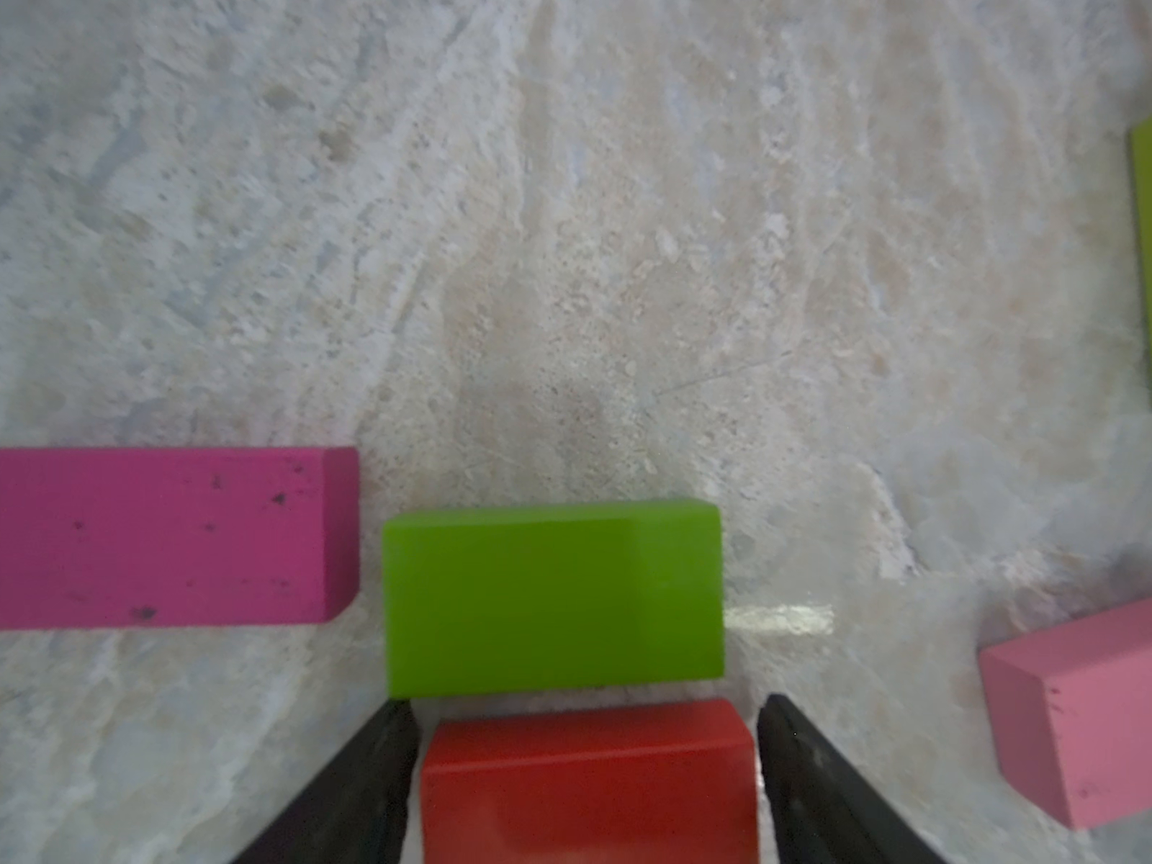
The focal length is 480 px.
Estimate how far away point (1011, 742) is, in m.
0.102
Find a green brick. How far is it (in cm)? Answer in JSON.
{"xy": [552, 598], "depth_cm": 8.5}
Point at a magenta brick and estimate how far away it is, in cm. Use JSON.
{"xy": [142, 538], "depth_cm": 8.1}
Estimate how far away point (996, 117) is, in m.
0.105
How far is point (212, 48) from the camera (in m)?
0.095
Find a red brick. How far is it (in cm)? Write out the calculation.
Pixel: (587, 782)
Endpoints: (421, 781), (754, 781)
Apparent size = 754 − 421 = 333 px
Real size ≈ 5.9 cm
Distance = focal length × real size ÷ apparent size = 480 × 5.9 ÷ 333 = 8.5 cm
